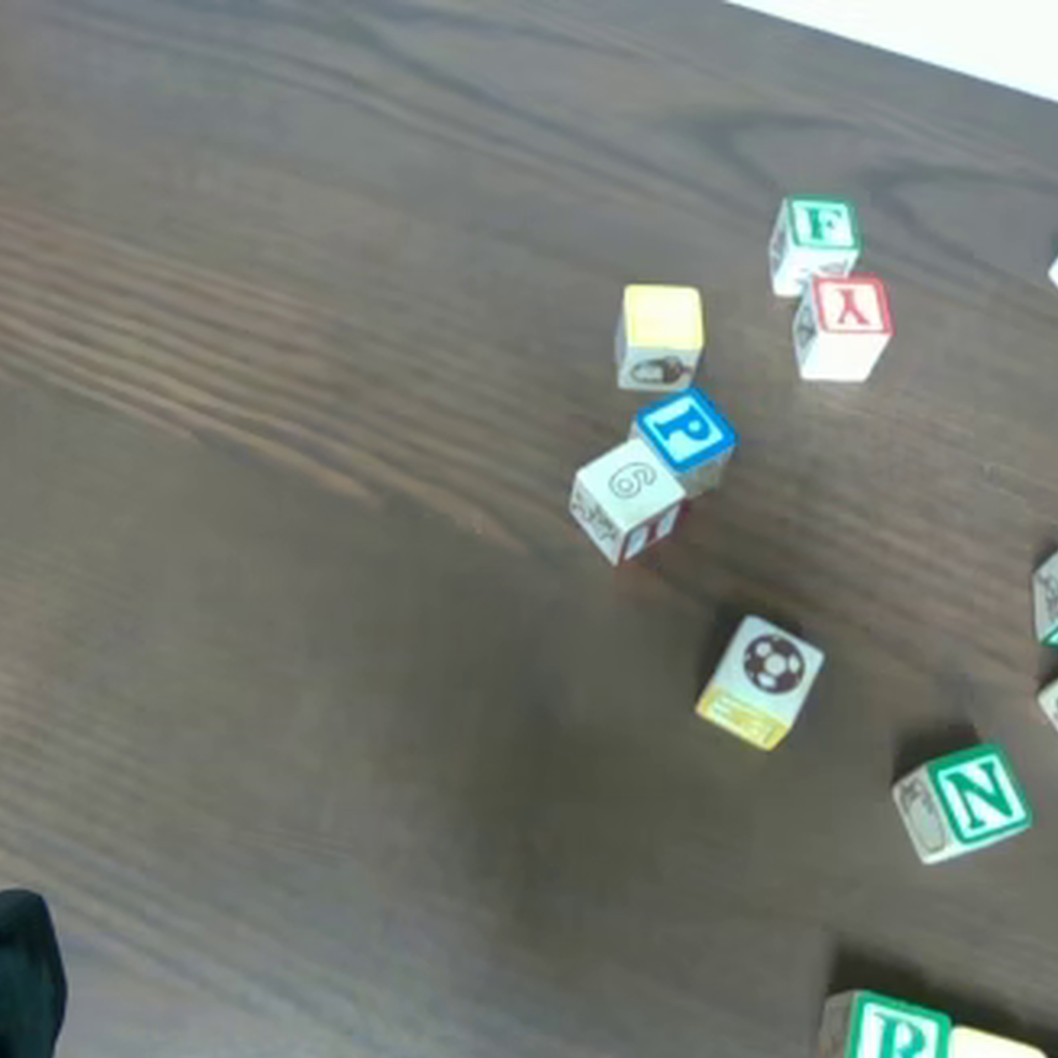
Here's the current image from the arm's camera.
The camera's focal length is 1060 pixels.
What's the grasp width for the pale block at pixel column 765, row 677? 30 mm
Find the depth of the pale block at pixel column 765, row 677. 354 mm
